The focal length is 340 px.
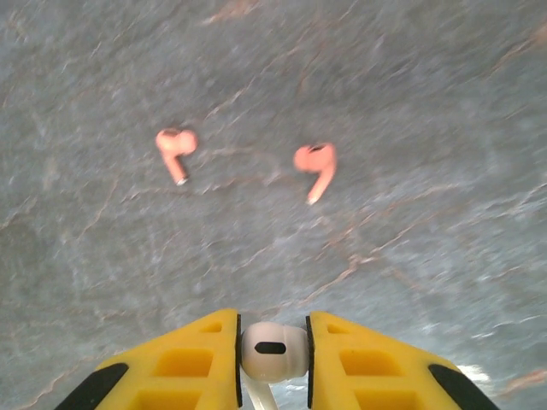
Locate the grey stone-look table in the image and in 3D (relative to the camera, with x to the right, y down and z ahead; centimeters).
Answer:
[427,128], at (8.1, -4.0, 17.8)

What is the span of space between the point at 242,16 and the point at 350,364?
0.638 feet

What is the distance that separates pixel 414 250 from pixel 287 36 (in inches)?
5.53

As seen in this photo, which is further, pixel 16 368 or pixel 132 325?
pixel 16 368

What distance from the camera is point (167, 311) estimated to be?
213mm

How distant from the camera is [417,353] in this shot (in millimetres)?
67

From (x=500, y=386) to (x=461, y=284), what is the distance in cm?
5.8

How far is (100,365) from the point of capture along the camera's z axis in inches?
2.51

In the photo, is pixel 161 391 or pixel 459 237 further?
pixel 459 237

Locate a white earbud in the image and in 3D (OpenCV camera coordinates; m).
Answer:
(274, 350), at (-0.001, 0.036, 0.080)

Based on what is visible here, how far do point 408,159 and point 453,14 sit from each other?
0.079m

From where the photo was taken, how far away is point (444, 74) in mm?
176

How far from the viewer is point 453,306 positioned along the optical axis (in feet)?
0.588

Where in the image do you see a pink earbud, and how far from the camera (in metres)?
(175,148), 0.196 metres

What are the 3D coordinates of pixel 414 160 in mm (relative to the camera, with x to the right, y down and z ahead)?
(74, -23, 180)

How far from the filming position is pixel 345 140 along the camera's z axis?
0.187 metres

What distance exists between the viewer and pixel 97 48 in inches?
8.49

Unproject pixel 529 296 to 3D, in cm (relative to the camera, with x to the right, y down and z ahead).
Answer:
(13.1, 4.9, 17.2)

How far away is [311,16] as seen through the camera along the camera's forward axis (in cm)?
18.8

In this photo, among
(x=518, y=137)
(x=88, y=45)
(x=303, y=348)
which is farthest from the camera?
(x=88, y=45)
